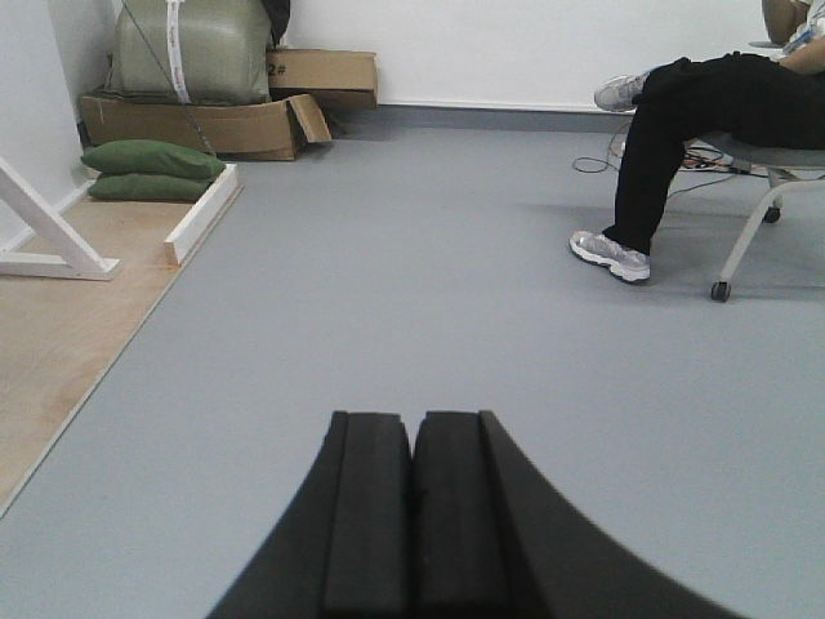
### Is the width of the green sack at (124,155) above 0.2 meters? (yes/no)
no

### The green sack at (124,155) — depth? Use a full sentence.
Looking through the camera, the green sack at (124,155) is about 2.32 meters away.

